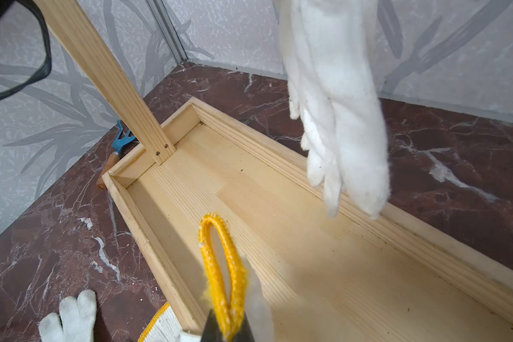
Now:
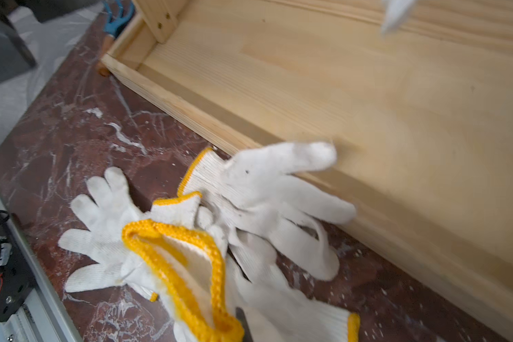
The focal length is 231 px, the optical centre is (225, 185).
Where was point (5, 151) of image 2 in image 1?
[1, 243]
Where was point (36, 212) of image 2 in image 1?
[7, 321]
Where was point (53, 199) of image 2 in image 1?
[26, 310]
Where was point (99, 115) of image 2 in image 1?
[89, 227]
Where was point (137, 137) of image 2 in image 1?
[116, 260]
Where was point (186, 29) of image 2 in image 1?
[178, 160]
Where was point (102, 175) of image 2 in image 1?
[76, 296]
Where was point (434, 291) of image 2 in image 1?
out of view
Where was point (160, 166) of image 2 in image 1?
[128, 298]
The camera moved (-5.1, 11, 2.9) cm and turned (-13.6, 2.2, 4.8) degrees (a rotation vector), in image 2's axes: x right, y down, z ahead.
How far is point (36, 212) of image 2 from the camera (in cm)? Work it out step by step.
In image 1: (7, 321)
Lens distortion: small, but non-square pixels can throw off triangulation
Depth by eye ≈ 40.0 cm
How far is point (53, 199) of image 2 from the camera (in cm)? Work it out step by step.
In image 1: (26, 310)
Lens distortion: small, but non-square pixels can throw off triangulation
Depth by eye ≈ 39.5 cm
